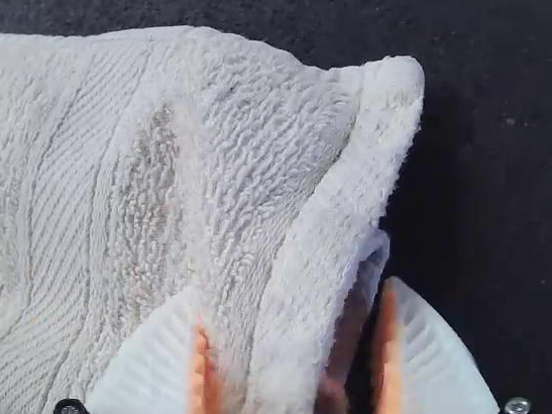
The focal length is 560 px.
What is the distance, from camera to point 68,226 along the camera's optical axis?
0.435ft

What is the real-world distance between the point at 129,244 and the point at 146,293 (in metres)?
0.012

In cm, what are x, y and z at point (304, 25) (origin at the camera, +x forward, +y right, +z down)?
(14.0, 0.7, -4.8)

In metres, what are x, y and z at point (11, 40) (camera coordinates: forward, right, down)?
(0.152, -0.086, -0.053)

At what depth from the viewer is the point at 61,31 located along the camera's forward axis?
163 mm

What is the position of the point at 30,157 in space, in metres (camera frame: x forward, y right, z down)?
(0.139, -0.068, -0.014)

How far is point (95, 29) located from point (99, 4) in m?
0.010

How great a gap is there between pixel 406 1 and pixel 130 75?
7.5cm

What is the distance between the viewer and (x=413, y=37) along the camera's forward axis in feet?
0.433

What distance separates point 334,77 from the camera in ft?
0.406

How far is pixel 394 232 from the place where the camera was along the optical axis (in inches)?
4.76

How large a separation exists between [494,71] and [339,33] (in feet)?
0.135

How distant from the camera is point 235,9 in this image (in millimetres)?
146

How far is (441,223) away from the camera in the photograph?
4.66 inches

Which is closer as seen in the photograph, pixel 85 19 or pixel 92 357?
pixel 92 357

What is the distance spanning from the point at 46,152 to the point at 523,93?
4.89 inches

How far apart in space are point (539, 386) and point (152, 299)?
91 mm

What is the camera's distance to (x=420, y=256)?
0.386ft

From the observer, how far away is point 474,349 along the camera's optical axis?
0.110 m

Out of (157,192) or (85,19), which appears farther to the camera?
(85,19)
